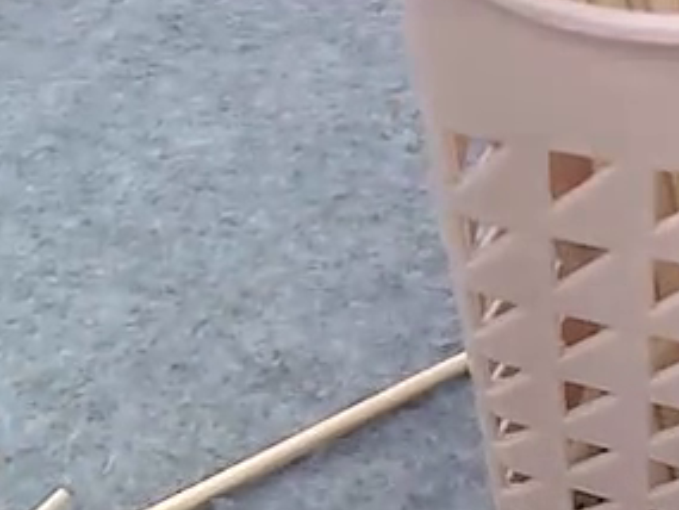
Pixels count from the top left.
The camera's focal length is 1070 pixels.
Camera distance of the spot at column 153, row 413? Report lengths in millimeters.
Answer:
313 mm
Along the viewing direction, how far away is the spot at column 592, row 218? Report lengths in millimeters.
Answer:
154 mm
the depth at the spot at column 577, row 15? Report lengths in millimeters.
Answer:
132 mm
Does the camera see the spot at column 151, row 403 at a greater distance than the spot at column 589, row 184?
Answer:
yes
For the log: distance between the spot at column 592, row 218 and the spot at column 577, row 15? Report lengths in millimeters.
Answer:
33 mm
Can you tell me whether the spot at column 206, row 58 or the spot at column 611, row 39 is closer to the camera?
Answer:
the spot at column 611, row 39
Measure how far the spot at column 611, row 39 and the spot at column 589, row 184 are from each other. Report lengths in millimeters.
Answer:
25 mm
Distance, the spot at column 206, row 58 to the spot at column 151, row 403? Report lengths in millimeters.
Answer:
193 mm
